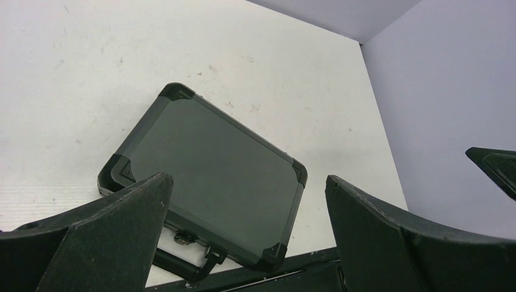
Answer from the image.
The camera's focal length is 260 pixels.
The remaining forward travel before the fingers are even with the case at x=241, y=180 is 16.3cm.
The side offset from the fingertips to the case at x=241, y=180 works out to 2.3cm to the left.
